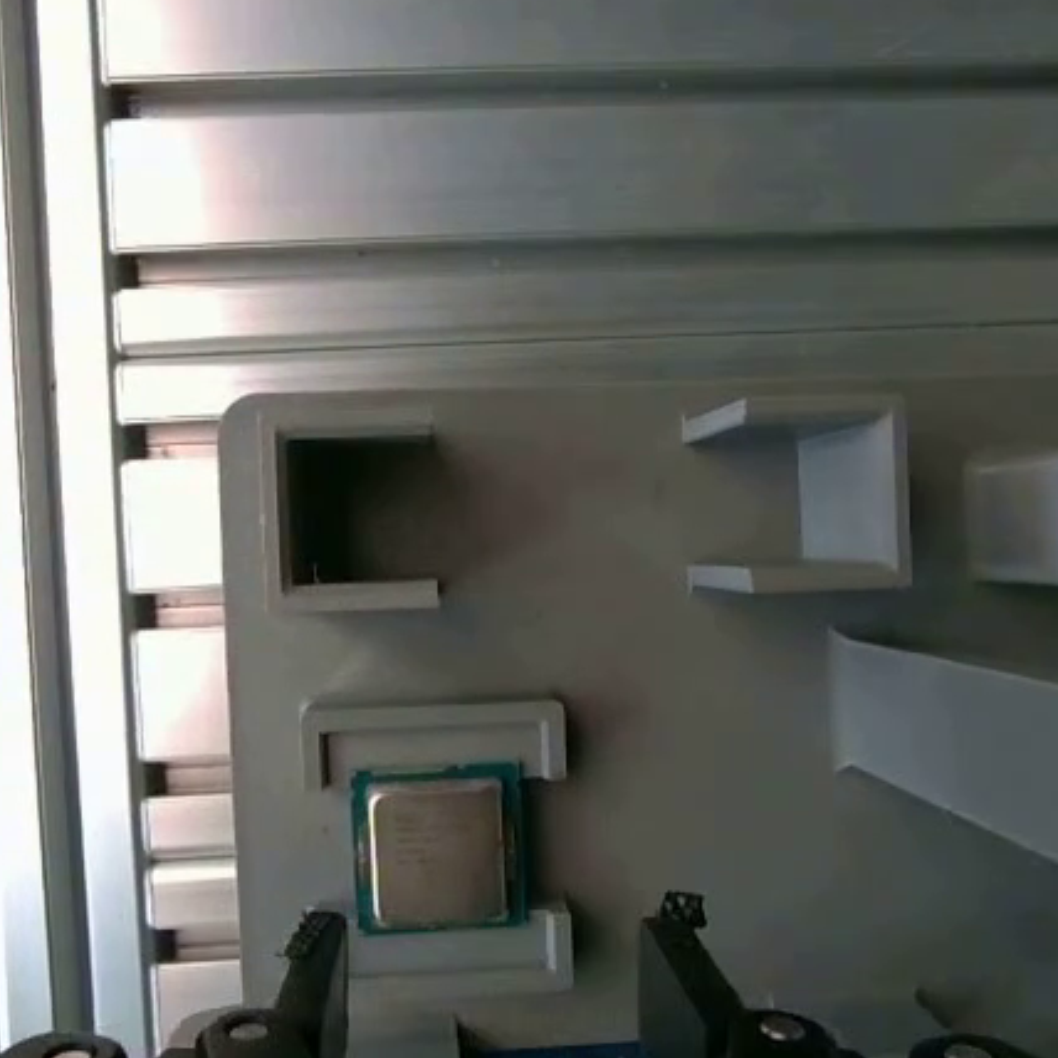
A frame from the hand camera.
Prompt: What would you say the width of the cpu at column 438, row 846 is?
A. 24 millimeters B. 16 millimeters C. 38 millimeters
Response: C. 38 millimeters

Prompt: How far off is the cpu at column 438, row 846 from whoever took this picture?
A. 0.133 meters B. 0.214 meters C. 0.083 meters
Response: B. 0.214 meters

